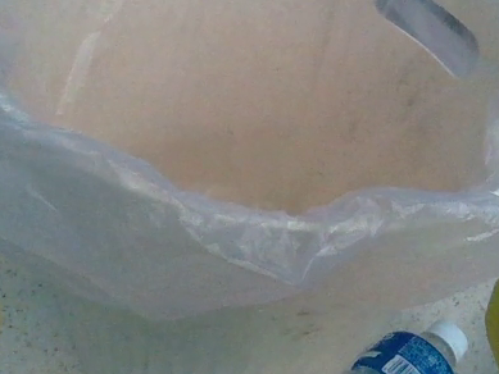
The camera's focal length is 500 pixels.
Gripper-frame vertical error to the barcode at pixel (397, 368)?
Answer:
24.1 centimetres down
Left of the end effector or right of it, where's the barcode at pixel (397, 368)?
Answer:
right
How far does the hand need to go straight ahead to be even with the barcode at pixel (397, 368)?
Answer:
roughly 16.3 centimetres
